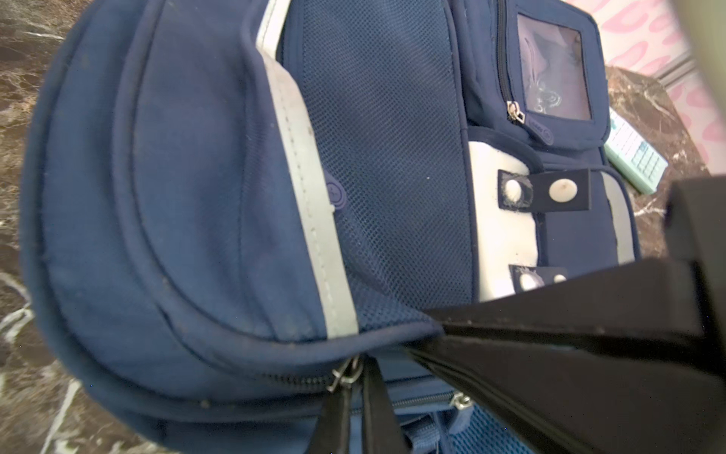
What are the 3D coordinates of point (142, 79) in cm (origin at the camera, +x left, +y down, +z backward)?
(6.3, -4.0, -7.5)

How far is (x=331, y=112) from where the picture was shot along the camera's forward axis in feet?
0.411

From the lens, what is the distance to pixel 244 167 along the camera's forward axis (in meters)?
0.078

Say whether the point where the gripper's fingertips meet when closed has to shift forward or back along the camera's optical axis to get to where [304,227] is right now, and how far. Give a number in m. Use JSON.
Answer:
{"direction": "back", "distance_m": 0.026}

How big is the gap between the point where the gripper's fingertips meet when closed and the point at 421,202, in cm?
7.9

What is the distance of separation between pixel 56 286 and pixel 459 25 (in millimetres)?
240

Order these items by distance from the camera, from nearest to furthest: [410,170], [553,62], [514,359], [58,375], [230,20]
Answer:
[514,359]
[230,20]
[410,170]
[58,375]
[553,62]

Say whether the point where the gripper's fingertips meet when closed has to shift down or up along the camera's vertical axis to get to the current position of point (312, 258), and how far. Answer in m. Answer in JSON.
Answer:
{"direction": "up", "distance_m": 0.042}

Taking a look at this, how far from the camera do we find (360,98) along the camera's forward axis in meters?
0.132

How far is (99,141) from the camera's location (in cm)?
7.5

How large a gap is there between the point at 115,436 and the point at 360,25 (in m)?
0.273

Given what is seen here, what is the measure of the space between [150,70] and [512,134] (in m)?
0.214

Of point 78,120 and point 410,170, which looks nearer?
point 78,120

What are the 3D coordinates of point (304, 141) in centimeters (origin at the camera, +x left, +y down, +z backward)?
(1.5, -2.3, -7.5)

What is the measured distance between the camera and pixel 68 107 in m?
0.075

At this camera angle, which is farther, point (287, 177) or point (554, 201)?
point (554, 201)

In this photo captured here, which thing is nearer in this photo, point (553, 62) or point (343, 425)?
point (343, 425)

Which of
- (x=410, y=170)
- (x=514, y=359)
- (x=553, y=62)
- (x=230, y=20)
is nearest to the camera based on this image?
(x=514, y=359)

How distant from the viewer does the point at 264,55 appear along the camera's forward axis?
84 mm

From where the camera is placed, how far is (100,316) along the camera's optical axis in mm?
69

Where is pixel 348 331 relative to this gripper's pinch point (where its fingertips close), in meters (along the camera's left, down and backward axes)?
(0.002, -0.024, 0.027)

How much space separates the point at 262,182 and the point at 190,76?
45mm

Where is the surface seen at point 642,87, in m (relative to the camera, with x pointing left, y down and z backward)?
(-0.554, -0.249, -0.488)

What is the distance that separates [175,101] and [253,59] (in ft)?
0.089

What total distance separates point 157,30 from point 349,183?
8.3 cm

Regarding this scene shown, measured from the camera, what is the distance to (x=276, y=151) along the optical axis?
73 mm

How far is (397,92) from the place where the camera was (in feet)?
0.461
